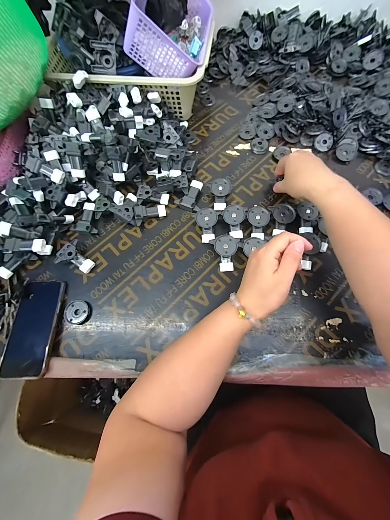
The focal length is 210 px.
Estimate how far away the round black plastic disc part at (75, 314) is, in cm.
38.1
